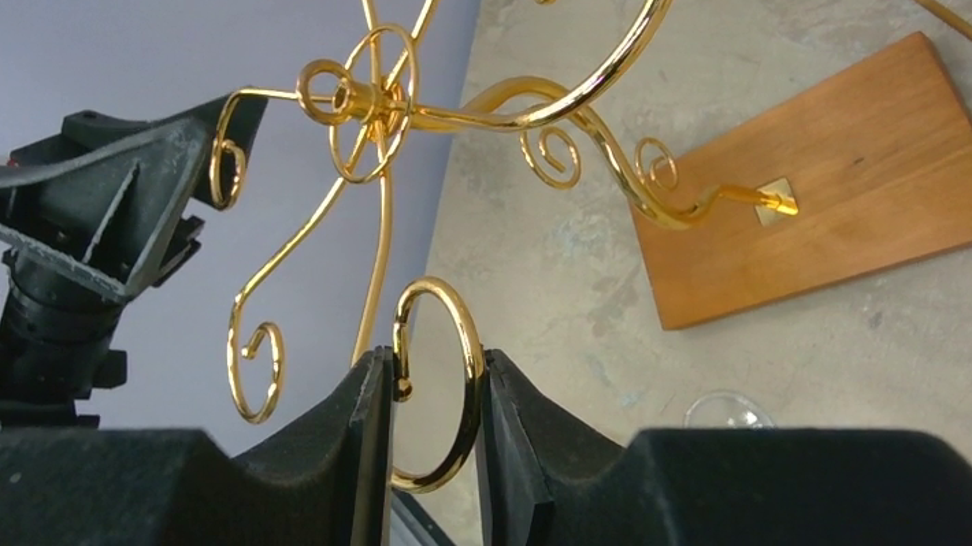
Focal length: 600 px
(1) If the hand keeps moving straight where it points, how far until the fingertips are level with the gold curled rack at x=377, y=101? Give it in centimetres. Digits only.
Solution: 10.8
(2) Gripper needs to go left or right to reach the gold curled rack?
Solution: left
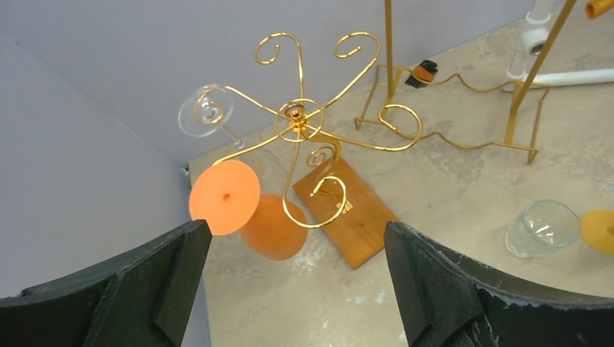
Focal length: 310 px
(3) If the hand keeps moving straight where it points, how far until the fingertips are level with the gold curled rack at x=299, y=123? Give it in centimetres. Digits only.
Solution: 19.2
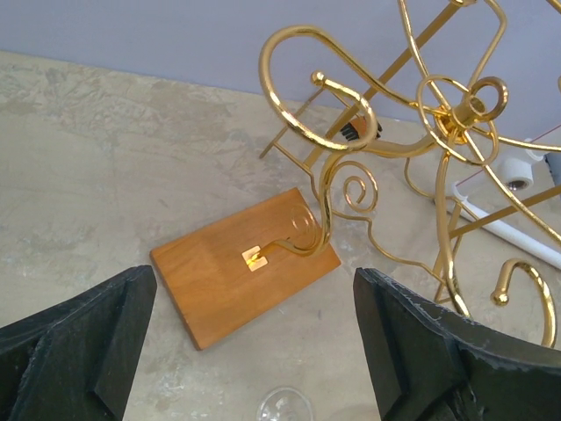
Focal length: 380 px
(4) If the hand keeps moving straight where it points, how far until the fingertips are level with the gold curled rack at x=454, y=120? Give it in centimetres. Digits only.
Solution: 8.3
